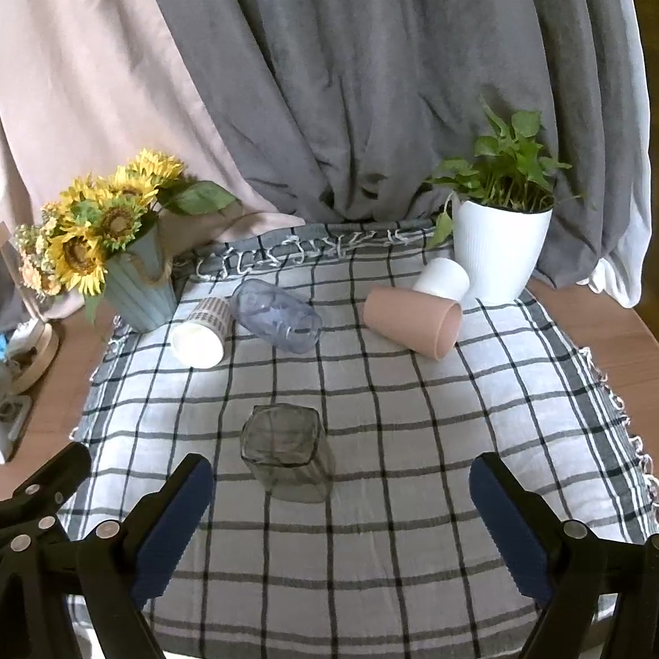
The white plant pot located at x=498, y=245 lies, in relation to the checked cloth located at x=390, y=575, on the right side of it in the image.
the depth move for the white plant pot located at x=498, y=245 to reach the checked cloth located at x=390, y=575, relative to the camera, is closer
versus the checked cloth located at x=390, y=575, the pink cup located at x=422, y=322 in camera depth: farther
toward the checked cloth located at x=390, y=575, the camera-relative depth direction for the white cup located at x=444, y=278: closer
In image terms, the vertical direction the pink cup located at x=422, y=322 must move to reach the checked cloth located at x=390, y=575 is down.
